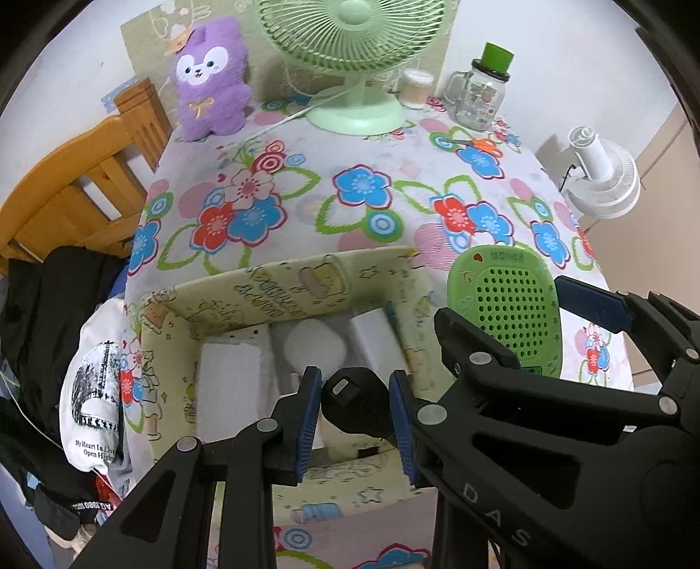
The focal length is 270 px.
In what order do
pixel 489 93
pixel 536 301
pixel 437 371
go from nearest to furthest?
pixel 536 301 < pixel 437 371 < pixel 489 93

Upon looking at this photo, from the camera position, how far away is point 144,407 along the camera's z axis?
0.403 ft

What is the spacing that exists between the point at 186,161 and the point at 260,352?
0.367 m

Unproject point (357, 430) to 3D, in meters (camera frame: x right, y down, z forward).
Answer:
(0.002, 0.056, 0.113)

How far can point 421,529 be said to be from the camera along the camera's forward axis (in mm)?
187

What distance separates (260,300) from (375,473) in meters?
0.141

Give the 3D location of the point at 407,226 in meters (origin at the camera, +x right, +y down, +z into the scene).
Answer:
(0.064, -0.092, 0.300)

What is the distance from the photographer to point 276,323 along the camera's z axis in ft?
0.749

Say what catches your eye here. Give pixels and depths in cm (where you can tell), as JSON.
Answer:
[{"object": "small black key fob", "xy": [352, 405], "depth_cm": 11.3}, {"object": "white fan", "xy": [603, 175]}, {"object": "green-lidded glass mug", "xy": [479, 96]}, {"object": "purple plush toy", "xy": [210, 83]}, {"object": "flowered tablecloth", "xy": [350, 227], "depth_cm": 29.3}, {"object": "speaker", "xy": [503, 306], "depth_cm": 12.1}]

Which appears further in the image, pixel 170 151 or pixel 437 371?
pixel 170 151

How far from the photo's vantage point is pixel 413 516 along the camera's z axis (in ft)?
0.632

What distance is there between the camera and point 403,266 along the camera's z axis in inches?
7.19

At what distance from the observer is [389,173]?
0.330 m

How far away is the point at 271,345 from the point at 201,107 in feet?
1.279

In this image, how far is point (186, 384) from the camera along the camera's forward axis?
0.172 meters

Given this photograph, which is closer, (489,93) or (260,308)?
(260,308)

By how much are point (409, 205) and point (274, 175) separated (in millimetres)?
182

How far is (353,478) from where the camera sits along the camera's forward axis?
0.145 m
